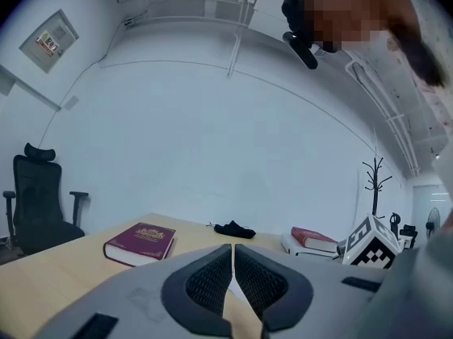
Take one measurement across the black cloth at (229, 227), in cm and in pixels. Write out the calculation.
Real size: about 25.4 cm
Endpoints: (215, 225), (255, 232)
Size in pixels = sqrt((255 - 215)^2 + (232 - 225)^2) = 41 px
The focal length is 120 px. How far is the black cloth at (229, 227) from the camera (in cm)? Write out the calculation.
Depth = focal length * real size / size in pixels = 120 * 25.4 / 41 = 74.3 cm
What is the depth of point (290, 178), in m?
0.926
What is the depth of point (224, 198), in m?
0.831
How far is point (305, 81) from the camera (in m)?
1.052
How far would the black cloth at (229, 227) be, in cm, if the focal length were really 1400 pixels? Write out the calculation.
Depth = focal length * real size / size in pixels = 1400 * 25.4 / 41 = 867.3 cm
